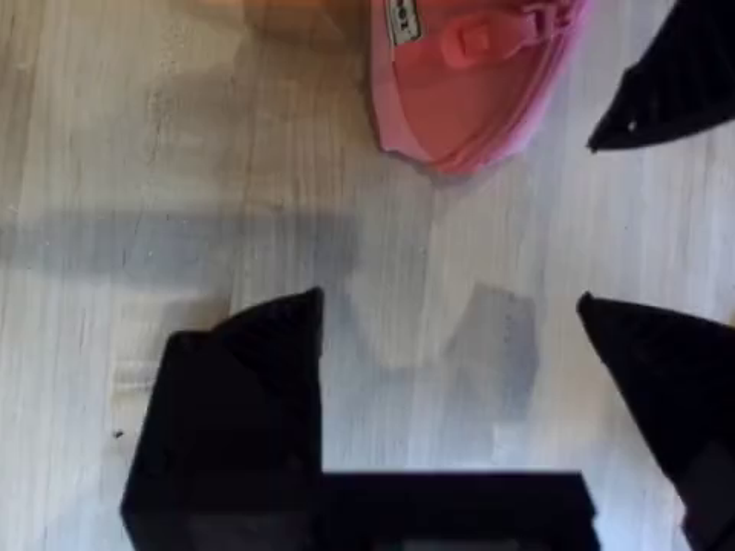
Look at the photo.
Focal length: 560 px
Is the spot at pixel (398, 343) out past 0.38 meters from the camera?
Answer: No
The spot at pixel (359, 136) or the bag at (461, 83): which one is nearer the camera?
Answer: The bag at (461, 83)
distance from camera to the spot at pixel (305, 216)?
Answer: 0.260 meters
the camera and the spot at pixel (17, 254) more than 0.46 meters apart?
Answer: No
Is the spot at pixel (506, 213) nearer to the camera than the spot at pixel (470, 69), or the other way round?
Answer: The spot at pixel (470, 69)
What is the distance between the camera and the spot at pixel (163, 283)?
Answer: 0.240 meters
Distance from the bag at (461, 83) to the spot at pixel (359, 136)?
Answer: 0.062 meters
